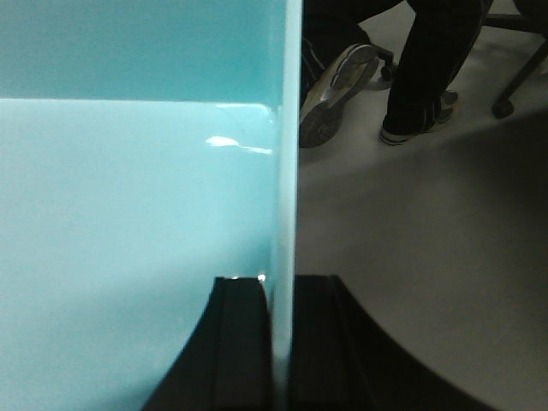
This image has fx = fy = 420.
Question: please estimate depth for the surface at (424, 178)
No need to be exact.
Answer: Somewhere near 132 centimeters.

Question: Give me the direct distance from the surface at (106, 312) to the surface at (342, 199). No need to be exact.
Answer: Roughly 113 centimeters in a straight line.

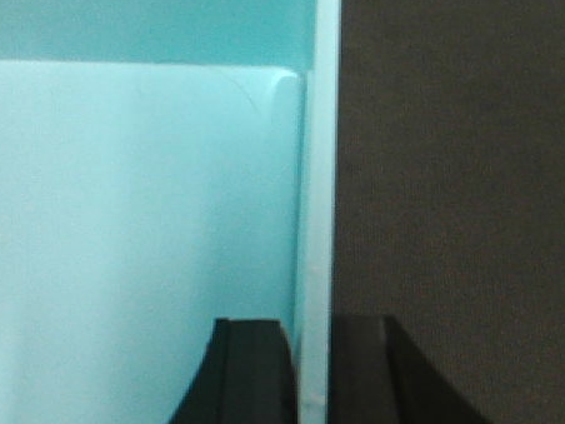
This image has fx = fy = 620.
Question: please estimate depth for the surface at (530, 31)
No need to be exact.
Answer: Somewhere near 47 centimeters.

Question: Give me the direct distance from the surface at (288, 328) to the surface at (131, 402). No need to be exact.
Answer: Roughly 6 centimeters in a straight line.

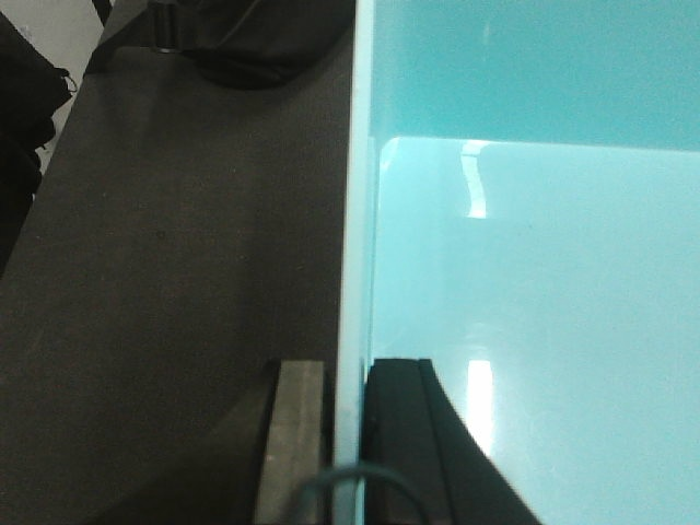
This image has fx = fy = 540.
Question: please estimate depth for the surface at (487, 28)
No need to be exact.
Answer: Somewhere near 20 centimeters.

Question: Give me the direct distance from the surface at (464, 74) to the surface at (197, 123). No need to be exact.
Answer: Roughly 44 centimeters in a straight line.

